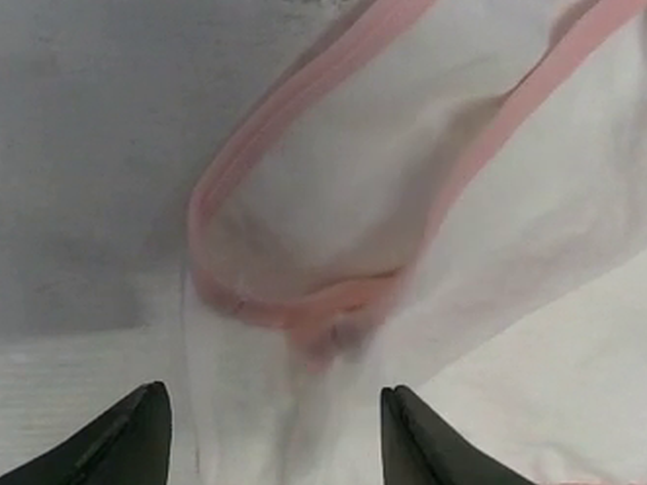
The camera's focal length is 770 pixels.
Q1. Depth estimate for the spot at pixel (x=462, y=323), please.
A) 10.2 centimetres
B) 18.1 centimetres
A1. B

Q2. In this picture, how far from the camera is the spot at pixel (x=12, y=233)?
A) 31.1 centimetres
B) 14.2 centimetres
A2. B

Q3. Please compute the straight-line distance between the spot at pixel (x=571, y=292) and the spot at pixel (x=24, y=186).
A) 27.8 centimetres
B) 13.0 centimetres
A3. B

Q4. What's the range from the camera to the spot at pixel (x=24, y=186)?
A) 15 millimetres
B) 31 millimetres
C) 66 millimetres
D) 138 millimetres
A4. D

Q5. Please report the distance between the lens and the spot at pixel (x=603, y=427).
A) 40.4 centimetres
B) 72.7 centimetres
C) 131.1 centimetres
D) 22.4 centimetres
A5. D

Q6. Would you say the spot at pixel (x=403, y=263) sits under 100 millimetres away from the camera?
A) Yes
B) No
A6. B

